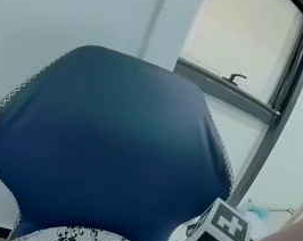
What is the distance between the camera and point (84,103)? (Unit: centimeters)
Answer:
29.2 cm.
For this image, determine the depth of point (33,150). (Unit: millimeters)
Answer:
262 mm.
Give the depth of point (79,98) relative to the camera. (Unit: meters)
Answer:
0.290 m.
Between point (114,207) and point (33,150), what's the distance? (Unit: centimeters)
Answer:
18.8 cm.
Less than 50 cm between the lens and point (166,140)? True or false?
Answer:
True.
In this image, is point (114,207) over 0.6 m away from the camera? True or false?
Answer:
False.
